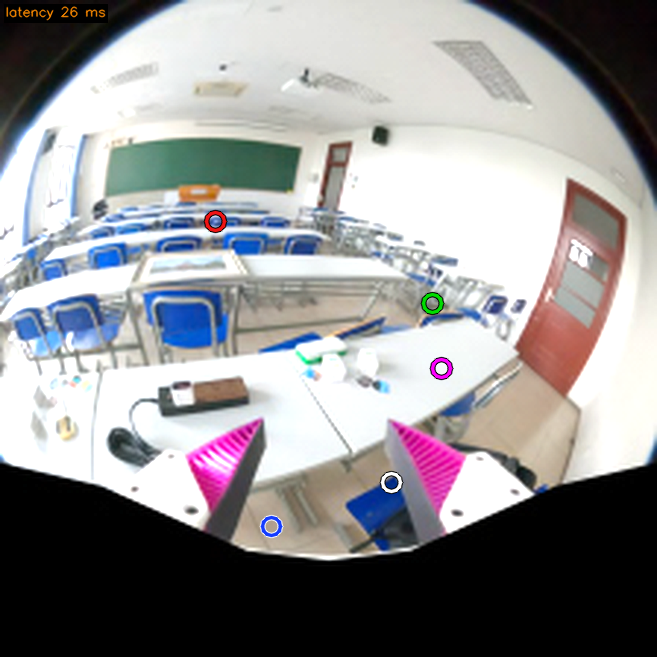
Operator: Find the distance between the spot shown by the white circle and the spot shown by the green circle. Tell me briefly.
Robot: approx 11.0 ft
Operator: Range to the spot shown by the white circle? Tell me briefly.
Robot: Depth: 2.6 ft.
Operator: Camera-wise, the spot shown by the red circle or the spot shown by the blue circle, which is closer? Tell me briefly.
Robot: Closer: the spot shown by the blue circle
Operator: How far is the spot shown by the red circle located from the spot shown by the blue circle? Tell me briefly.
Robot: 9.2 ft
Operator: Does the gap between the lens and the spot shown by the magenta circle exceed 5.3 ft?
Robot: no
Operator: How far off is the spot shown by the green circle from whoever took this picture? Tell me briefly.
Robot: I'd say 12.2 ft.
